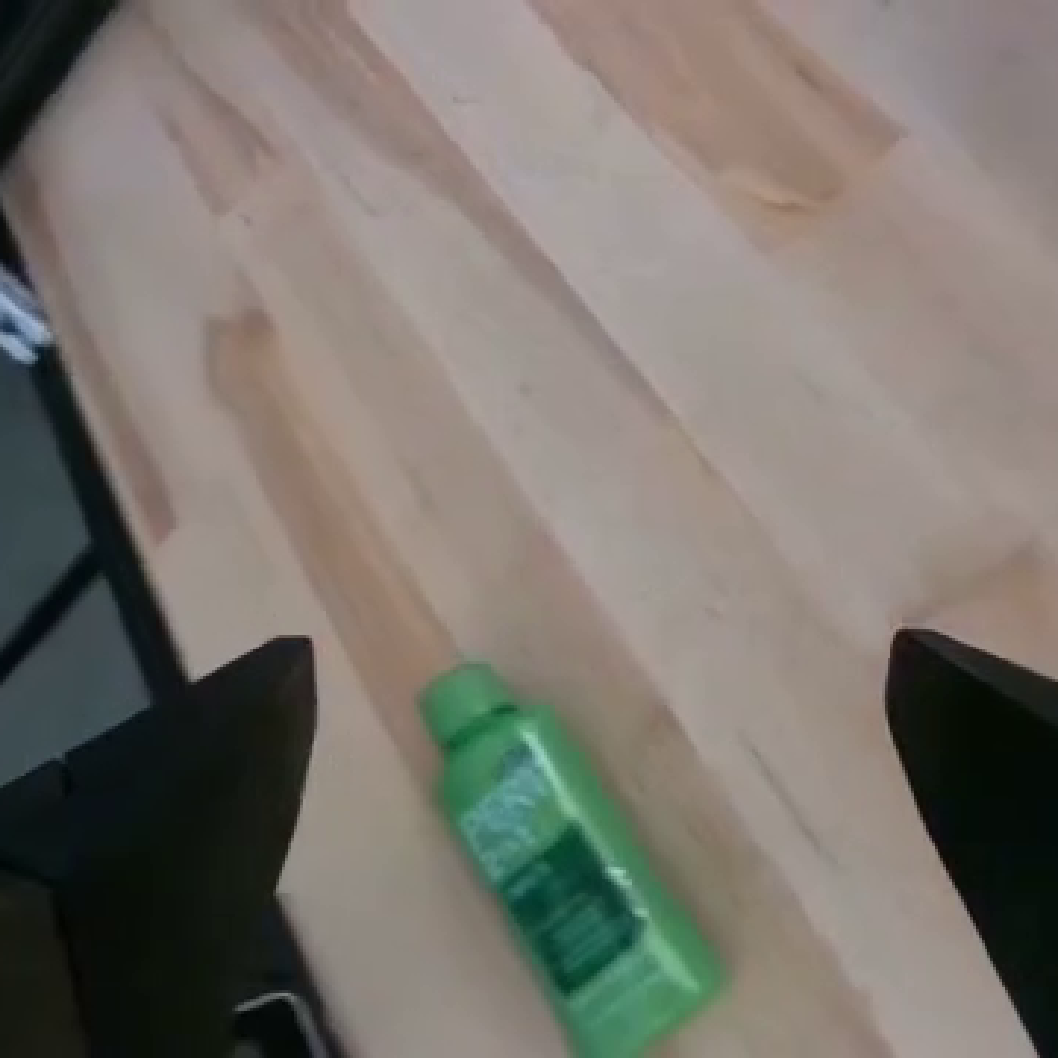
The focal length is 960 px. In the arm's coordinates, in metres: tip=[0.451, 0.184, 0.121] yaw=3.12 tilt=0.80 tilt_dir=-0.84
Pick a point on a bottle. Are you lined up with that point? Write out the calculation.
Bottle: at (553, 862)
Going straight down, the gripper lands at: (908, 699)
Error right in the image ≈ -0.072 m
Error up in the image ≈ -0.038 m
Image right, in the arm's axes = (cos(yaw), sin(yaw)) = (cos(3.12), sin(3.12)) = (-1.000, 0.022)
Image up, in the arm's axes = (-sin(yaw), cos(yaw)) = (-0.022, -1.000)
Move = error right * image right + error up * image up = -0.072 * (-1.000, 0.022) + (-0.038) * (-0.022, -1.000) = (0.073, 0.036) m
Target = tip + move = (0.451, 0.184) + (0.073, 0.036) = (0.524, 0.220) m
Length of the move = sqrt(0.073^2 + 0.036^2) = 0.081 m
Lined up (within 0.02 m)? 0.081 >= 0.02, so no
